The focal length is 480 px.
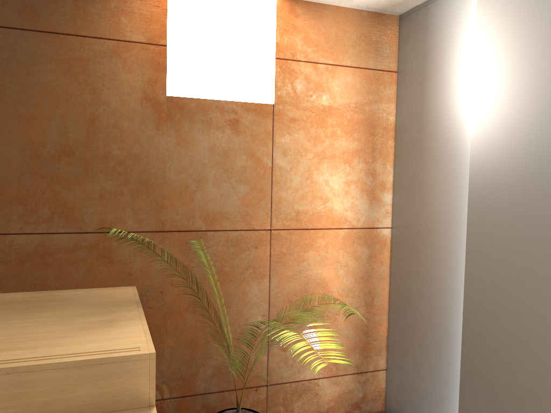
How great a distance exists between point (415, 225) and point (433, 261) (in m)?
0.25

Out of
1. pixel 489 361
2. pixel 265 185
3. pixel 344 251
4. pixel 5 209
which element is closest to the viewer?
pixel 489 361

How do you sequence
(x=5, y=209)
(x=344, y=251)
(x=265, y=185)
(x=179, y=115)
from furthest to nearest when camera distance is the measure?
(x=344, y=251)
(x=265, y=185)
(x=179, y=115)
(x=5, y=209)

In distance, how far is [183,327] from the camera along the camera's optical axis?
8.54 feet

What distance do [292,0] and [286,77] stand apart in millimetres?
433

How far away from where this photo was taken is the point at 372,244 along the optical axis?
9.77 feet

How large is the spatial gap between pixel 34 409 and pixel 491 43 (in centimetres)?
223

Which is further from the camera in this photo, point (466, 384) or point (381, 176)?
point (381, 176)

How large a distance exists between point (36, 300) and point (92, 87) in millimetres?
1057

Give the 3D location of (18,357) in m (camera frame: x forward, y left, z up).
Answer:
(1.49, 0.81, -0.47)

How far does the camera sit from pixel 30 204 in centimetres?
231

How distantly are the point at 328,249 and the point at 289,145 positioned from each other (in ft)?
2.20

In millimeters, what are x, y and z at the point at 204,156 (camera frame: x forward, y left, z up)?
(2587, 384, 270)

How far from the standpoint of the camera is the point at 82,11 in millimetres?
2336

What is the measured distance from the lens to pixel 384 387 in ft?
10.1

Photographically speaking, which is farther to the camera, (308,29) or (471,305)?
(308,29)

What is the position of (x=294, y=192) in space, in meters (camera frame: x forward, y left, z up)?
(2.78, -0.11, 0.08)

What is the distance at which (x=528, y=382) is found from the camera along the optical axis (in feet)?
6.40

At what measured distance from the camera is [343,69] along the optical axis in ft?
9.31

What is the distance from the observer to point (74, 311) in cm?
201

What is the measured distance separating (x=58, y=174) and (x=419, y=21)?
2139 millimetres

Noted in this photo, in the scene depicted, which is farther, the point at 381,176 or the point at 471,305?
the point at 381,176

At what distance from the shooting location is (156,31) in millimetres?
2462
